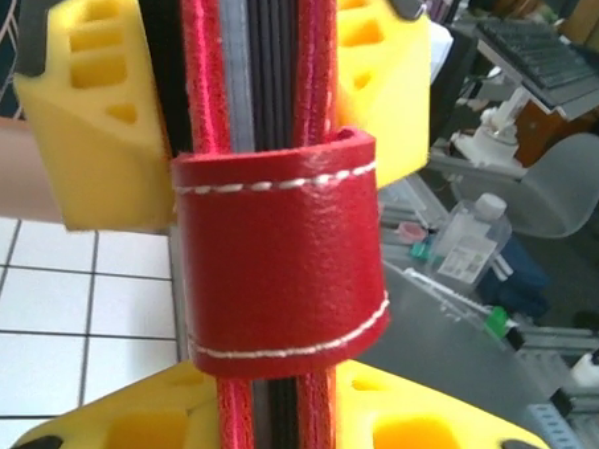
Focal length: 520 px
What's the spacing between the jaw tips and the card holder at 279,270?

roughly 4.6 centimeters

